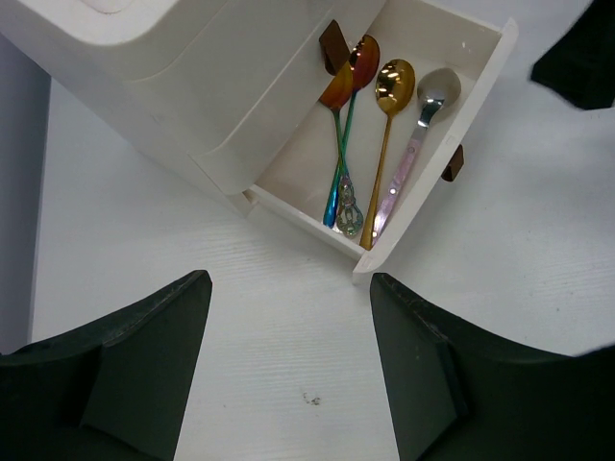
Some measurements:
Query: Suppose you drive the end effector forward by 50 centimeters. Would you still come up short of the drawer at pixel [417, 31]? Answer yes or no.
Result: no
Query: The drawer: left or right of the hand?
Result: right
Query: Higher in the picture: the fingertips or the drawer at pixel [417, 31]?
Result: the drawer at pixel [417, 31]
